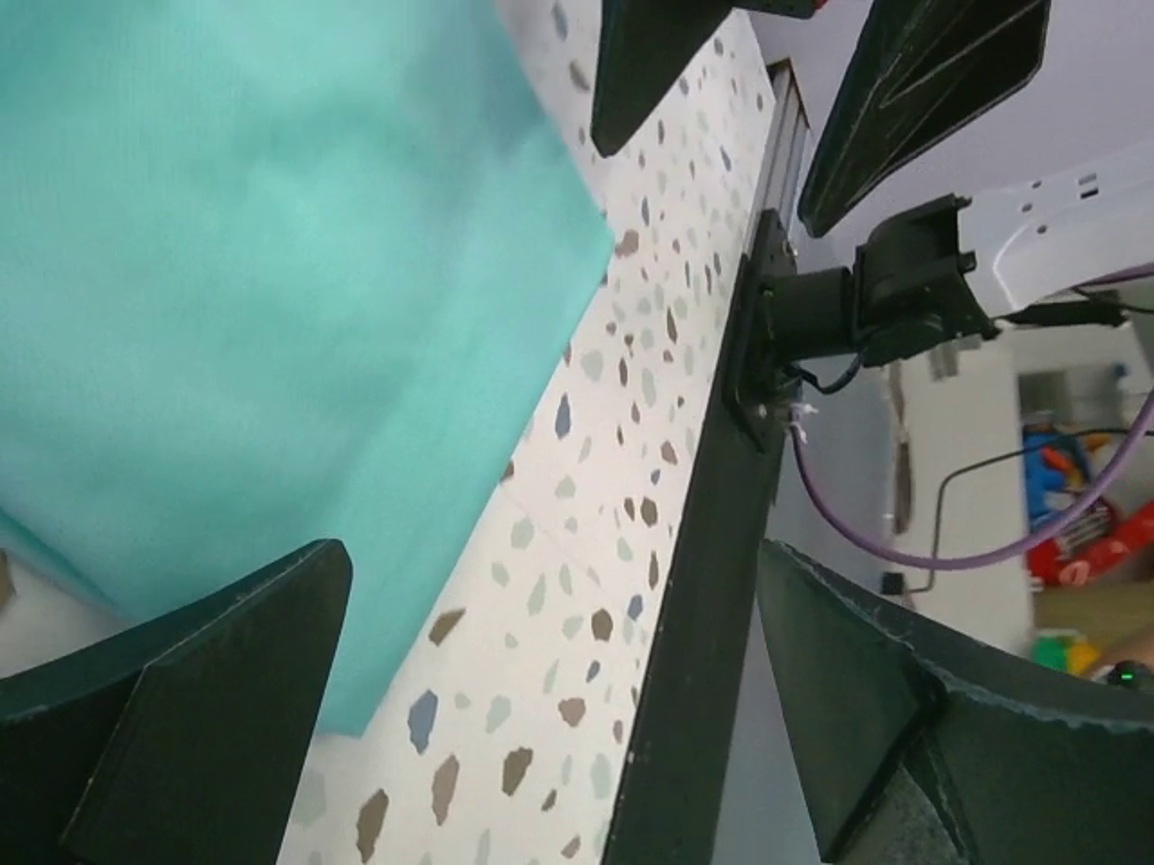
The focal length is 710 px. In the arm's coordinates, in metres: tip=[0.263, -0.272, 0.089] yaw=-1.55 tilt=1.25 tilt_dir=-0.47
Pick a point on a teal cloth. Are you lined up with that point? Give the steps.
Teal cloth: pixel (307, 244)
Spot straight below the gripper: (313, 552)
Error right in the picture: about -0.009 m
Error up in the picture: about 0.086 m
Picture right, in the arm's axes = (cos(yaw), sin(yaw)) = (cos(-1.55), sin(-1.55)) = (0.021, -1.000)
Picture up, in the arm's axes = (-sin(yaw), cos(yaw)) = (1.000, 0.021)
Move = error right * picture right + error up * picture up = -0.009 * (0.021, -1.000) + 0.086 * (1.000, 0.021) = (0.086, 0.011) m
New position = tip + move = (0.263, -0.272) + (0.086, 0.011) = (0.349, -0.261) m
Length of the move = sqrt(0.086^2 + 0.011^2) = 0.087 m
Lined up (within 0.02 m)? 0.087 >= 0.02, so no
